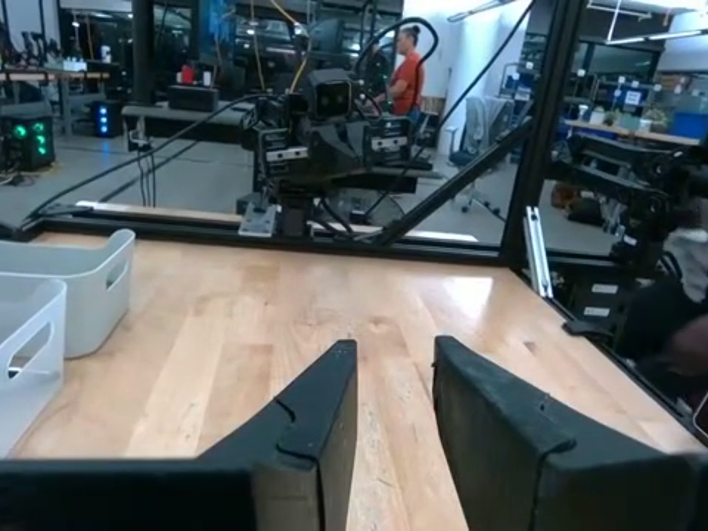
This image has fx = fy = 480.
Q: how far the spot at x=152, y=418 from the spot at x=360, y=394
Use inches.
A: 6.8 in.
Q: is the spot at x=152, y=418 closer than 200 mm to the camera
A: No.
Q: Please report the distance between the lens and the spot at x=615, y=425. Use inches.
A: 16.8 in.
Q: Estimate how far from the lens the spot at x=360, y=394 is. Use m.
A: 0.423 m.
